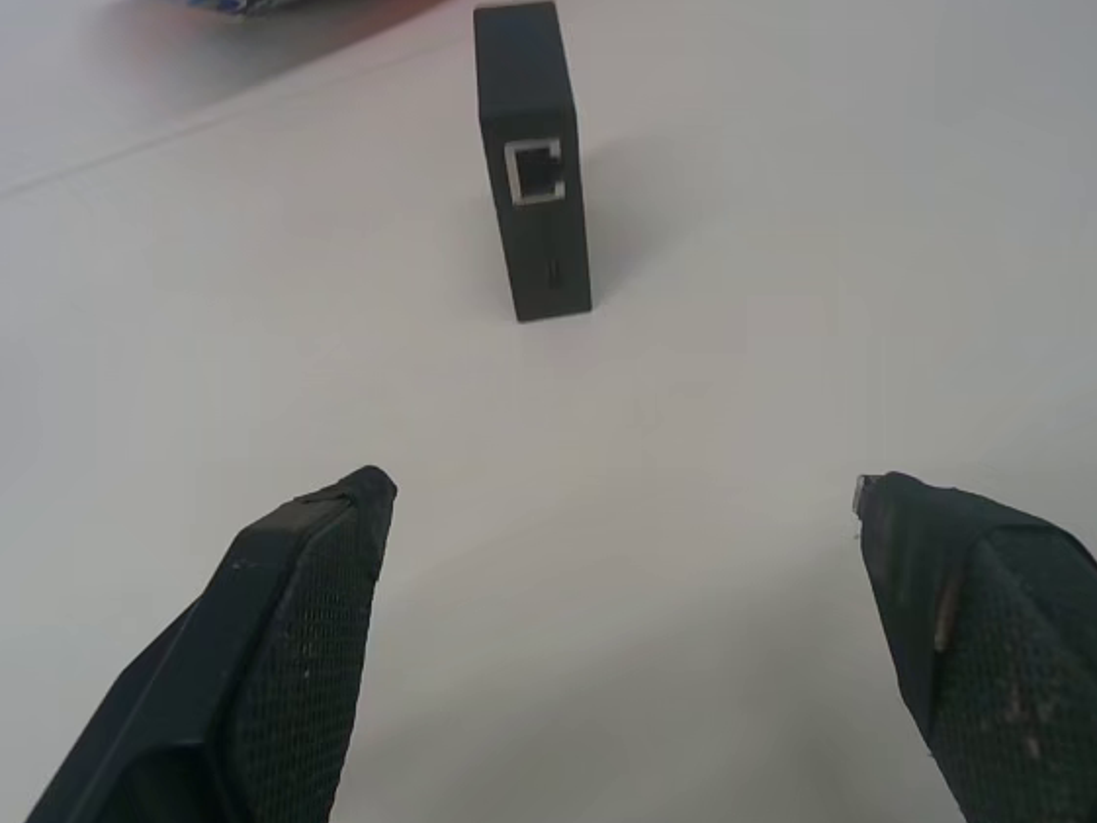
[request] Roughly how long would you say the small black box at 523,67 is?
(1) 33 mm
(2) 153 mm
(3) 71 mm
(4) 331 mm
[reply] (3) 71 mm
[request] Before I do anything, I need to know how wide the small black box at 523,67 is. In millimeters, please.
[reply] 18 mm
